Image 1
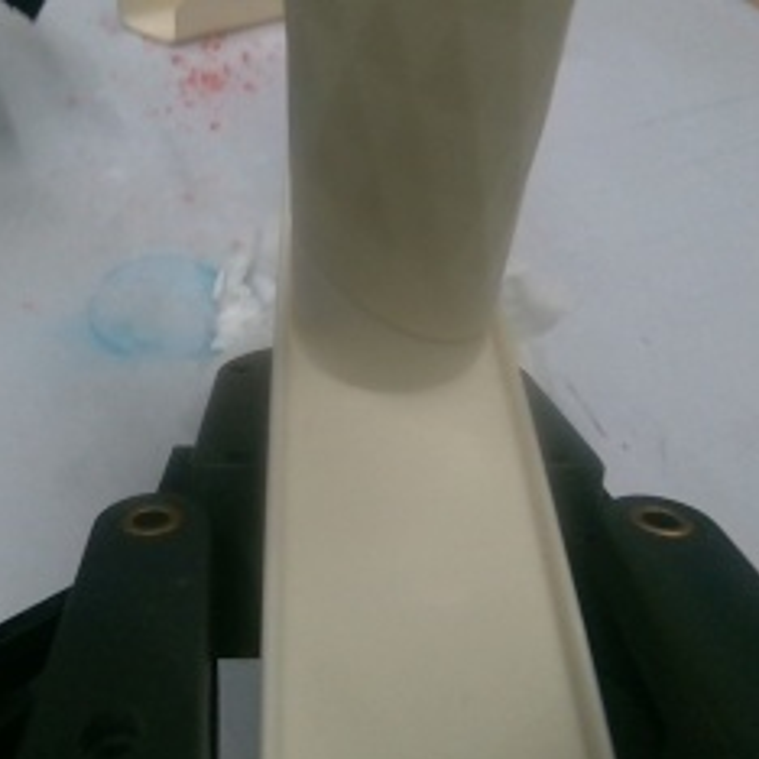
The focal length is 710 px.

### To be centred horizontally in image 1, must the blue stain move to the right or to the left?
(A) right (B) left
A

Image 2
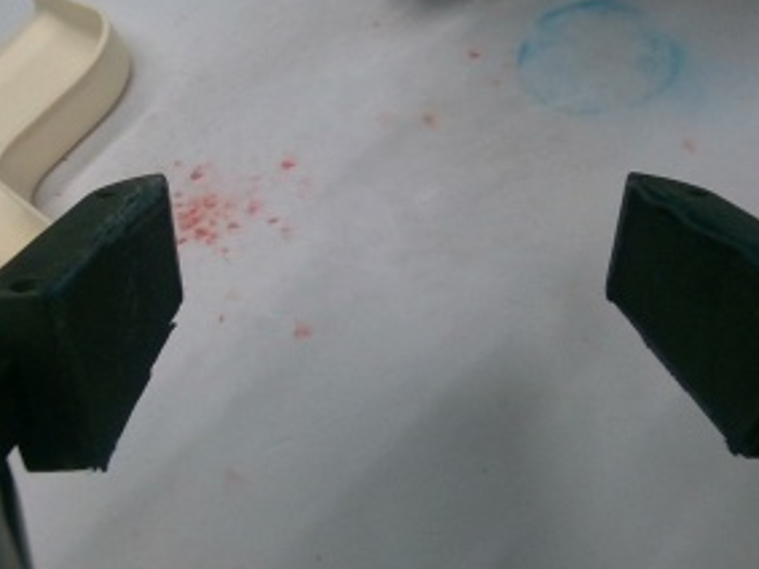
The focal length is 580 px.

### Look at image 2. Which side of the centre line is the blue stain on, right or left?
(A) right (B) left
A

